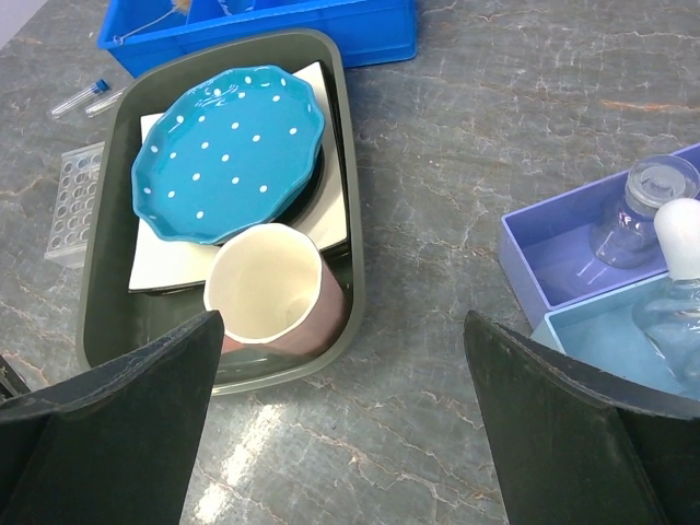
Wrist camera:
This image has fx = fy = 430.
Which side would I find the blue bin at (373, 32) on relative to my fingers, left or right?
Right
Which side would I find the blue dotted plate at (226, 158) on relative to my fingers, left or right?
Left
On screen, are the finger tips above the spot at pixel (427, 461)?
Yes
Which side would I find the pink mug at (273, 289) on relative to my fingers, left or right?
Left
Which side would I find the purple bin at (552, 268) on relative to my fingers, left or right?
Right
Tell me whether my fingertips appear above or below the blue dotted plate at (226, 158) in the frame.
Below
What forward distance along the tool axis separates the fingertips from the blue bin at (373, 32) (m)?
Approximately 0.37 m
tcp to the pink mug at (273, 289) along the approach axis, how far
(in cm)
Approximately 13 cm
